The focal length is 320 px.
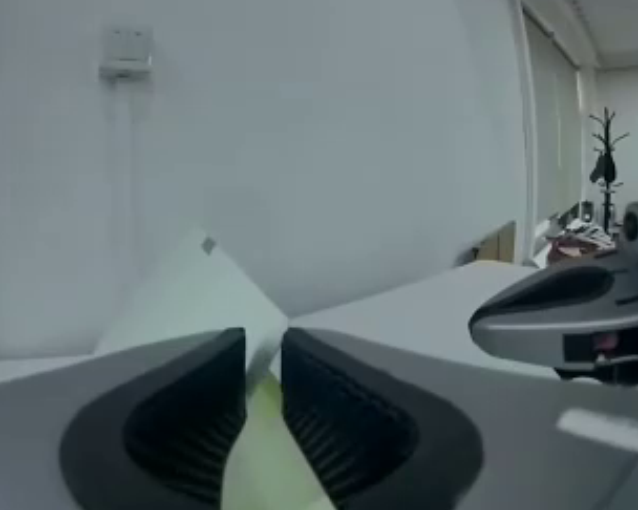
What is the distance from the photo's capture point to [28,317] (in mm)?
395

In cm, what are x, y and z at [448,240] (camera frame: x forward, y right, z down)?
(108.4, 44.5, -3.9)

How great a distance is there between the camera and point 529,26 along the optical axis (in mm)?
2079

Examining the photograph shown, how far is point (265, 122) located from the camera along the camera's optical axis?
0.572 metres

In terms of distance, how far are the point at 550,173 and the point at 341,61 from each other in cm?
291.3

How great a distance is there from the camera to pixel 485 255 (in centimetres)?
119.2

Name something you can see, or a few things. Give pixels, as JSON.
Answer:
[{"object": "thin cover", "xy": [196, 301]}]

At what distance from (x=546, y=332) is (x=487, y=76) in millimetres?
1421

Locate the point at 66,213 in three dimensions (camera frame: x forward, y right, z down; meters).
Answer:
(0.399, -0.389, -0.047)

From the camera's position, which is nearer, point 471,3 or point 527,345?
point 527,345

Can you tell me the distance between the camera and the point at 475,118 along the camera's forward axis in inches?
43.68

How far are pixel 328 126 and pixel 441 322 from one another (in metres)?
0.464

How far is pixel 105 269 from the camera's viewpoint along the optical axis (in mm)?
458

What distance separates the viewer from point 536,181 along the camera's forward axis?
1.648 meters

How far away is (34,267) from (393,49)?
96.5cm

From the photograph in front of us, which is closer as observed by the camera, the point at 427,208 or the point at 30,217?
the point at 30,217

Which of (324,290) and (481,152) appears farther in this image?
(481,152)

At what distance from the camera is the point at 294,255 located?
68.2 centimetres
